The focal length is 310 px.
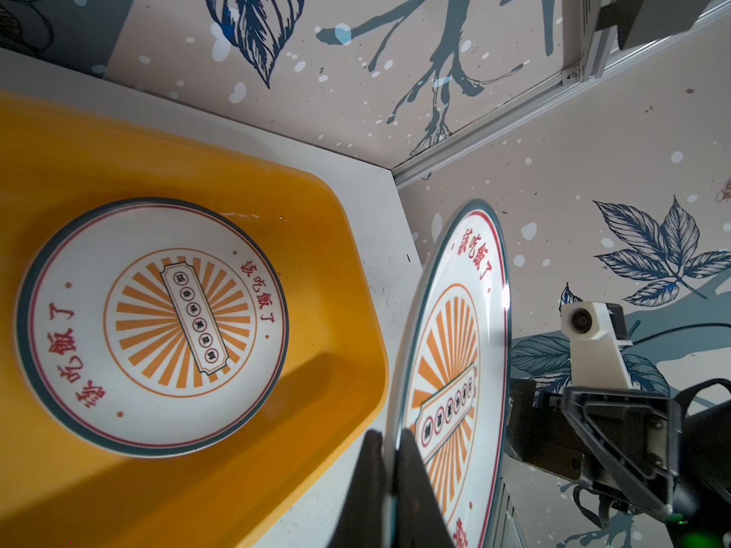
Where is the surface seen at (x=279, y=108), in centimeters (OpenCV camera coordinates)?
(-11.1, -20.3, 40.9)

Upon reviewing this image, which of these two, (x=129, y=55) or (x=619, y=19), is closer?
(x=619, y=19)

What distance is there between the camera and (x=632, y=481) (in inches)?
6.96

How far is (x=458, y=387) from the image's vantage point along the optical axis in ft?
0.545

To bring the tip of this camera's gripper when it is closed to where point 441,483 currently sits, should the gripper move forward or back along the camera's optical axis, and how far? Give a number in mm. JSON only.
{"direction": "forward", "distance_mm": 53}

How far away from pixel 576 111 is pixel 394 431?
27.47 inches

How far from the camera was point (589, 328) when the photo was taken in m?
0.258

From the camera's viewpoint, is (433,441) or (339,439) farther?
(339,439)

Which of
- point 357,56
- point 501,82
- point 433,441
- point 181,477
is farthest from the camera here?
point 501,82

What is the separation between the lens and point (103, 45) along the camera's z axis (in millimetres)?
262

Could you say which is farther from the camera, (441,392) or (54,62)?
(54,62)

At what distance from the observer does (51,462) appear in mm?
188

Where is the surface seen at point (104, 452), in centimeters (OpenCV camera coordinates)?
(-16.1, 10.3, 20.6)

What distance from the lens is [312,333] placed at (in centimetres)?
37.1

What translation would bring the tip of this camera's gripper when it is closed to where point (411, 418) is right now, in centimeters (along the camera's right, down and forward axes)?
(1.2, 0.2, 2.2)

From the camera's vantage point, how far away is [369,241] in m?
0.543

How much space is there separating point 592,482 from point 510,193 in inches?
20.84

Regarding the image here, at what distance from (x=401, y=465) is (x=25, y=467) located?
22.3cm

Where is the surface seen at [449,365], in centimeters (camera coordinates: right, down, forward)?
(4.2, 4.2, 15.1)

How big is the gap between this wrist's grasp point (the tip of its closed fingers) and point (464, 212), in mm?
90

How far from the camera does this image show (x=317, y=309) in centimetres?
38.6

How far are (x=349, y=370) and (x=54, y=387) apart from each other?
249 mm

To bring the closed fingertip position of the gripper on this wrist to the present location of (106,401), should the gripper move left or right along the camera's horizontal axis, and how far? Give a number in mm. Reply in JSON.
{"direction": "left", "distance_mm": 162}

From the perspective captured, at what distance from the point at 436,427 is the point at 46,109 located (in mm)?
248

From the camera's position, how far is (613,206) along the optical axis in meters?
0.534

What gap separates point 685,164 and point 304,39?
622 mm

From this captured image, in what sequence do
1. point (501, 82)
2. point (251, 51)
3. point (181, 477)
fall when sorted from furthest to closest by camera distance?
1. point (501, 82)
2. point (251, 51)
3. point (181, 477)
